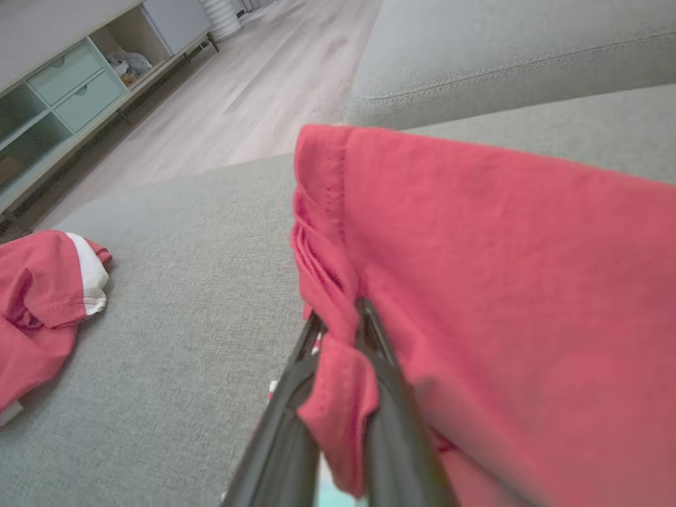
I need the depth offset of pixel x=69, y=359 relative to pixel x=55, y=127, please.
-1558 millimetres

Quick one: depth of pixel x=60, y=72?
1761 millimetres

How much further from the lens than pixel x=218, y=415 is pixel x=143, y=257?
133 millimetres

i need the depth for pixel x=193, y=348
198 millimetres

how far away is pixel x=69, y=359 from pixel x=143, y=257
96 millimetres

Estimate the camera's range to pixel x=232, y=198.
317 millimetres

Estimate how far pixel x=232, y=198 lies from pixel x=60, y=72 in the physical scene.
2120 millimetres

